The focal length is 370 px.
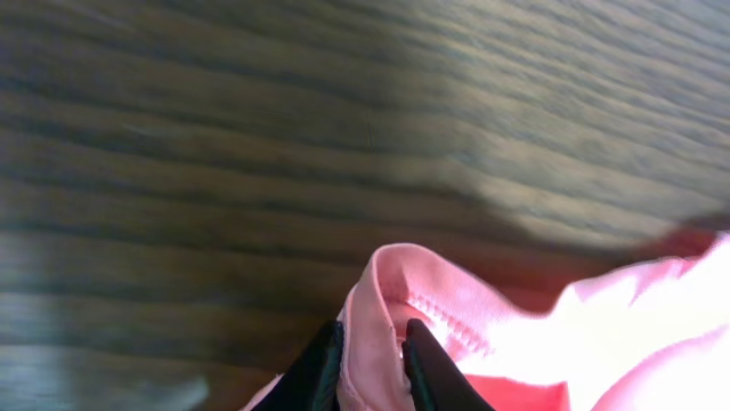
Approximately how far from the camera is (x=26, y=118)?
0.072 meters

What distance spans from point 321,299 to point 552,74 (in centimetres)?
9.8

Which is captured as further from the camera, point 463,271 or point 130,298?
point 463,271

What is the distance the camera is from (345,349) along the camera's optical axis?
0.093 metres

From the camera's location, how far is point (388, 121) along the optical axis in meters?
0.098

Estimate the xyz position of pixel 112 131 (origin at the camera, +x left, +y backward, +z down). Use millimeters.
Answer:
(54, -77, -16)

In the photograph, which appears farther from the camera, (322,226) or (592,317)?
(592,317)

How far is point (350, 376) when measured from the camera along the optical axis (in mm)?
93

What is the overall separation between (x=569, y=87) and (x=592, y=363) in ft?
0.317

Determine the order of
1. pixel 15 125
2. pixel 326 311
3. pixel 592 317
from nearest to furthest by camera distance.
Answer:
pixel 15 125
pixel 326 311
pixel 592 317

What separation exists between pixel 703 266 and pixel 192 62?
0.195m

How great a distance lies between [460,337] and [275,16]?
99 millimetres

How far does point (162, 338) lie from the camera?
8.6cm

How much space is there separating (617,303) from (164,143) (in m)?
0.152

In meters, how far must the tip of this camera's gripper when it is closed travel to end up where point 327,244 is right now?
0.026

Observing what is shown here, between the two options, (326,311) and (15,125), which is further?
(326,311)

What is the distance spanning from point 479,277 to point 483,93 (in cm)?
5.6

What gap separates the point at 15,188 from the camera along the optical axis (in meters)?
0.072

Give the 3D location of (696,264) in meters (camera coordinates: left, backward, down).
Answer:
(-0.132, -0.148, 0.023)

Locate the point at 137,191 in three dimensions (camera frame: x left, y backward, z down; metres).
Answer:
(0.050, -0.080, -0.003)

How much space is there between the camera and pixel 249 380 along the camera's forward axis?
0.094 m

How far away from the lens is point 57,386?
0.079 metres

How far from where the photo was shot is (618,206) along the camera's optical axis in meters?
0.133

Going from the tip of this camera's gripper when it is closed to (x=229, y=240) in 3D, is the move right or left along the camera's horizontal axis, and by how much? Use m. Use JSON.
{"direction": "left", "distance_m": 0.032}

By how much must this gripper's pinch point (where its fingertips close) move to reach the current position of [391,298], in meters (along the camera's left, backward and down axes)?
(-0.007, -0.006, -0.009)

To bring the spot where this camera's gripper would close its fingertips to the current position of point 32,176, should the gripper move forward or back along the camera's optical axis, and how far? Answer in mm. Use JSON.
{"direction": "back", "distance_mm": 22}

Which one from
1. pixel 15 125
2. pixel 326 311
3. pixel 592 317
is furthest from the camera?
pixel 592 317
